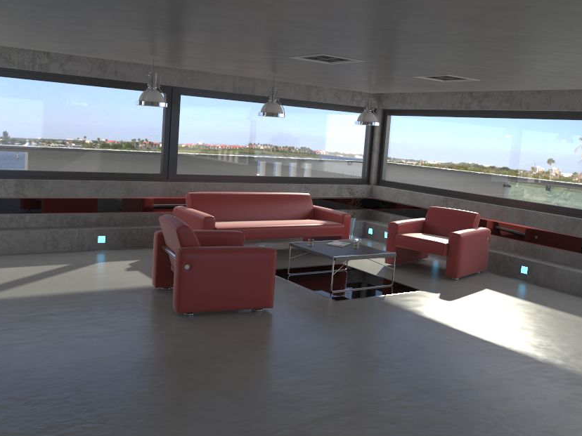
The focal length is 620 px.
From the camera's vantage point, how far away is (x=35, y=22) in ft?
17.1

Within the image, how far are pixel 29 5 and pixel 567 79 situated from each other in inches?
209

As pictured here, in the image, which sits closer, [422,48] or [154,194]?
[422,48]

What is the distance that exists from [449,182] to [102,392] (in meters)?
7.90

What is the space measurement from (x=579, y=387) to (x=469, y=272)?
3885 millimetres

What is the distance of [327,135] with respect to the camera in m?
11.6

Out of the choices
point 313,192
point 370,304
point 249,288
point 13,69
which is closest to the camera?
point 249,288

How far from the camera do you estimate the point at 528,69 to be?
5991 mm

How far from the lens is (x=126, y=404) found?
417 cm

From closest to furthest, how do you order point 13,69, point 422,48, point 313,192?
point 422,48 < point 13,69 < point 313,192

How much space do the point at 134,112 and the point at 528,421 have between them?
23.5 ft

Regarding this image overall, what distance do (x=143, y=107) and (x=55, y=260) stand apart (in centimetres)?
278

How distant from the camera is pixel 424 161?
11314 millimetres

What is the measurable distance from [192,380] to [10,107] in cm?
563

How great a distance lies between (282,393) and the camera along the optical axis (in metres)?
4.52

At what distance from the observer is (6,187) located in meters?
8.46

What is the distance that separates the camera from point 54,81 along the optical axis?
8.68 m

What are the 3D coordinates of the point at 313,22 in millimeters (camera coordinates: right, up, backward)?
(155, 1368, -4325)

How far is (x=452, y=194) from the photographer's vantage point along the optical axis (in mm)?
10725

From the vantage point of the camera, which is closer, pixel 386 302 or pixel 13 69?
pixel 386 302

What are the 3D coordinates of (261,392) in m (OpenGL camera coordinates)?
(-0.21, -1.25, -4.51)

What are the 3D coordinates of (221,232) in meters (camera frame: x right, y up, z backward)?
(-0.81, -0.17, -7.22)

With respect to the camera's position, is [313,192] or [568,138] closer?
[568,138]
